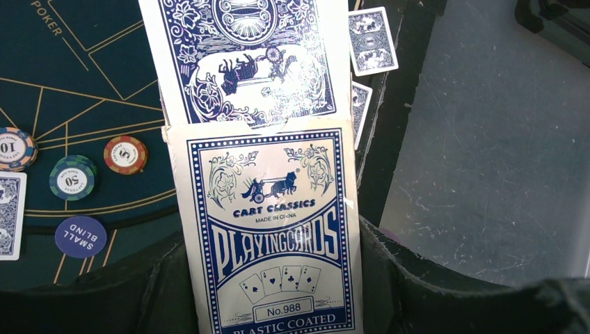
Which is nearer to the camera, would you say: point <94, 282> or point <176, 14>?
The nearer one is point <94, 282>.
what depth is point <250, 257> at
It's roughly 9 cm from the lens.
For point <83, 49> and point <245, 155>, how much farther from the camera is the first?
22 cm.
Is point <35, 156> less than 50 cm out from the lens?
yes
Say the depth of point <503, 99>.
It's roughly 46 cm from the lens.
